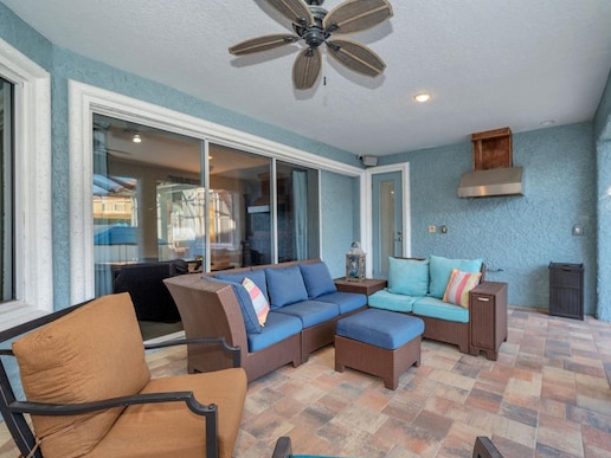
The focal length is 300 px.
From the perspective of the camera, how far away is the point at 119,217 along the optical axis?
2.99 m

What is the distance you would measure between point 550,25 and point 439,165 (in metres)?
3.14

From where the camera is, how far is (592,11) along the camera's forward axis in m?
1.87

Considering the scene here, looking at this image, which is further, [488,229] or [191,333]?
[488,229]

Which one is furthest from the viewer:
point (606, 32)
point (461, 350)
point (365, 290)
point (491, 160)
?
point (491, 160)

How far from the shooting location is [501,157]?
441cm

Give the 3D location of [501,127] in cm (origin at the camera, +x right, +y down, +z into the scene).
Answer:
(278, -144, 410)

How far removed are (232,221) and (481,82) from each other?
3134mm

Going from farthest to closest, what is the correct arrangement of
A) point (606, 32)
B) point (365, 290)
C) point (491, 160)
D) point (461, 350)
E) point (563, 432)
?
point (491, 160)
point (365, 290)
point (461, 350)
point (606, 32)
point (563, 432)

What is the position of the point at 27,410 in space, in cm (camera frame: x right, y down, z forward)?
(-95, 63, 113)

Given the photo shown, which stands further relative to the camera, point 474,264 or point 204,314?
point 474,264

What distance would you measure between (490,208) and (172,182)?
4495 millimetres

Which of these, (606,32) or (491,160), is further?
(491,160)

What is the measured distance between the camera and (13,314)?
2.12 meters

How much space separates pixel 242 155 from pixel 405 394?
327 centimetres

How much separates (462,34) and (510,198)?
10.3 ft

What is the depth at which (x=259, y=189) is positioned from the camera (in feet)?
14.2

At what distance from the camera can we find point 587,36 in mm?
2100

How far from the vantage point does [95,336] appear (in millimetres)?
1333

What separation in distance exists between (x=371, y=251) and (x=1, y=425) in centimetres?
510

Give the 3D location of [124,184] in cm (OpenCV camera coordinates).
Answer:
(-167, -42, 302)

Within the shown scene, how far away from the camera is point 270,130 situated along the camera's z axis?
13.6 feet

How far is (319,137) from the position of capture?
4.72 metres
